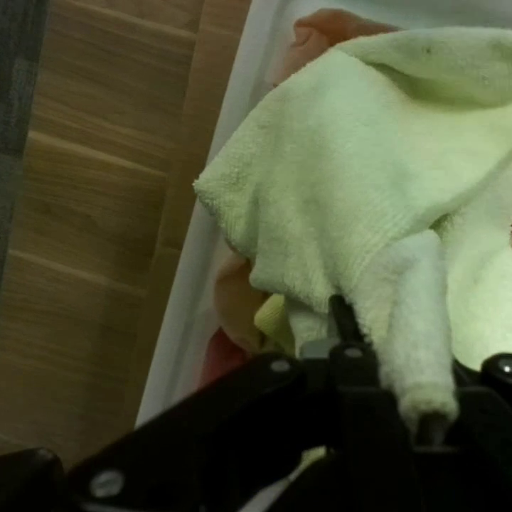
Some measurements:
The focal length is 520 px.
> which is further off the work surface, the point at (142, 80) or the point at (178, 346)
point at (178, 346)
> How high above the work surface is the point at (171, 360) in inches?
13.8
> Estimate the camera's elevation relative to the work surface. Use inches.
25.5
